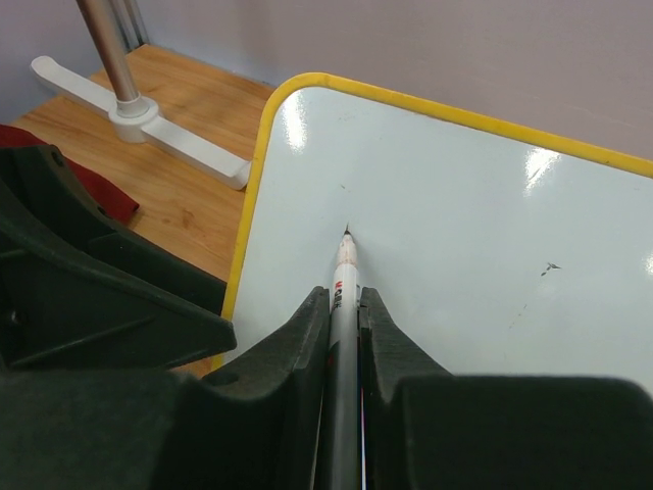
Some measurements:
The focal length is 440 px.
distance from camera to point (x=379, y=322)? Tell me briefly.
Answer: I'd say 11.1 centimetres.
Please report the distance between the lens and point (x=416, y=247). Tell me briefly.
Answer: About 18.6 centimetres from the camera.
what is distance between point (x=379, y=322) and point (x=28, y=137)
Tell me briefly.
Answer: About 56.9 centimetres, straight-line.
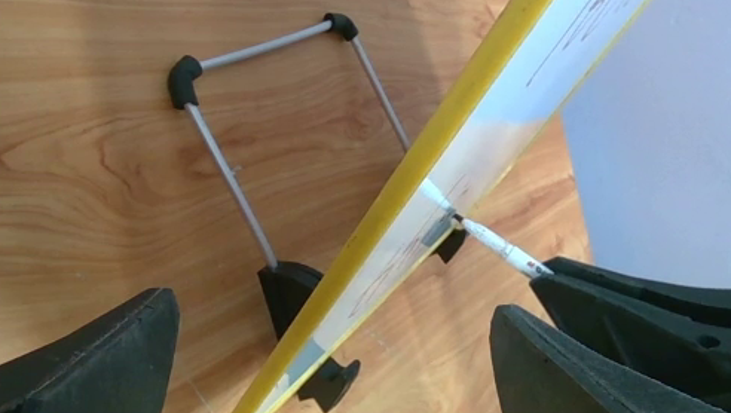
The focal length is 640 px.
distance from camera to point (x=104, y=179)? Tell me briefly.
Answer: I'd say 24.3 centimetres.
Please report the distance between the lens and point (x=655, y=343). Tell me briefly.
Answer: About 29.5 centimetres from the camera.
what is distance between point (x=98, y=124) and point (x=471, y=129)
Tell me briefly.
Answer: About 16.2 centimetres, straight-line.
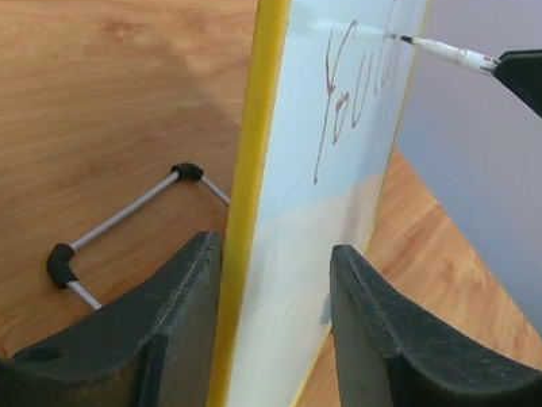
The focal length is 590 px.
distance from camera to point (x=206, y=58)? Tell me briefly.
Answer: I'd say 53.9 centimetres.
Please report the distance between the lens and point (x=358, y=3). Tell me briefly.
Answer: About 17.3 centimetres from the camera.
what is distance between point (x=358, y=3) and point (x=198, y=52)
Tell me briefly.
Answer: About 38.1 centimetres, straight-line.
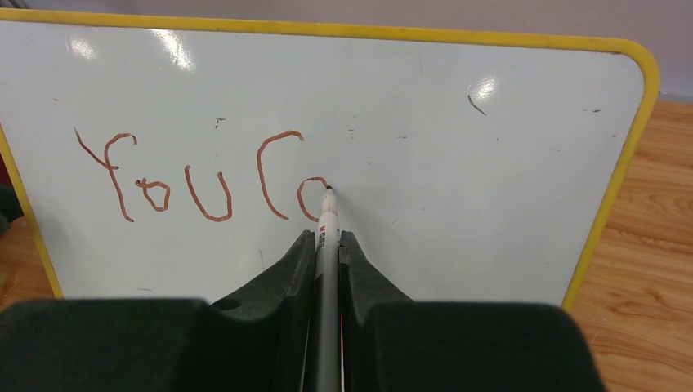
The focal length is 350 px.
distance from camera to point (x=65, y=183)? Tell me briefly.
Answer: I'd say 21.6 centimetres.
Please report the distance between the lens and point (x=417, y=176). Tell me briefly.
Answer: About 18.7 centimetres from the camera.
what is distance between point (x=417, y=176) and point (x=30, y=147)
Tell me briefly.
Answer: About 22.9 centimetres, straight-line.
